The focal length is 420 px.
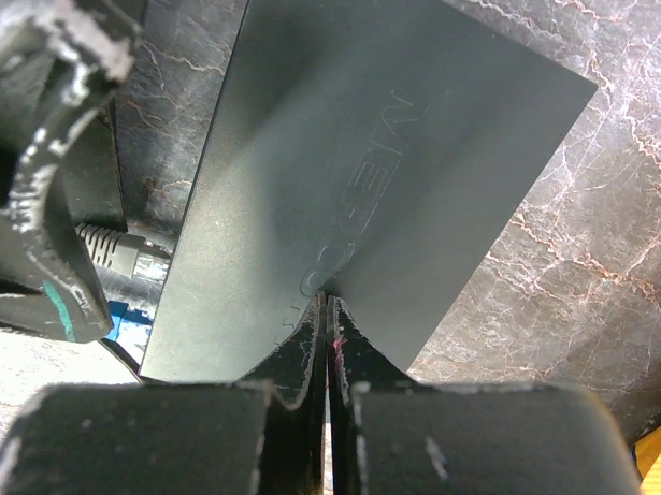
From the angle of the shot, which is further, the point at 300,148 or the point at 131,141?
the point at 131,141

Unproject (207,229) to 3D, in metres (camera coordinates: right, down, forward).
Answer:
(-0.039, -0.006, 0.136)

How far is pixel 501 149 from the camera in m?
0.13

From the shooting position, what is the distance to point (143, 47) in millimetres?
133

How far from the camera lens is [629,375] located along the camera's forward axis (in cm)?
21.3

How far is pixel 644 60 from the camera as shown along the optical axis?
0.463 feet

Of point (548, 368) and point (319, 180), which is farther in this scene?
point (548, 368)

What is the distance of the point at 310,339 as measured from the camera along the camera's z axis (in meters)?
0.10

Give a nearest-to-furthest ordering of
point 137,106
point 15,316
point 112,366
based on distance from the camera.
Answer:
point 15,316 → point 137,106 → point 112,366

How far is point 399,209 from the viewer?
13.5 centimetres

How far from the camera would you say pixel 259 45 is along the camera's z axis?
0.11 meters

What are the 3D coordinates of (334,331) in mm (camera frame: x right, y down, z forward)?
(1, 22, 112)

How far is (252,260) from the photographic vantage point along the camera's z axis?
142mm

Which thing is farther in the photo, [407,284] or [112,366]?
[112,366]

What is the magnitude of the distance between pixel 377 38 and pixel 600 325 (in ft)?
0.56

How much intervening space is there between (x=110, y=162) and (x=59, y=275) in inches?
1.87

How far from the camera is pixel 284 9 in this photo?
0.11 meters

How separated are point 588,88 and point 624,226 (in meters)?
0.07

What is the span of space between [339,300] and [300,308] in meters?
0.02

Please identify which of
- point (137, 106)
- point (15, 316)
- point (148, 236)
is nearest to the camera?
point (15, 316)

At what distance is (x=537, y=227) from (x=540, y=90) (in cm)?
6.5

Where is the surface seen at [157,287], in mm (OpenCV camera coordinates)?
(-72, 17, 175)

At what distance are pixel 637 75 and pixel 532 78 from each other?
0.06 m
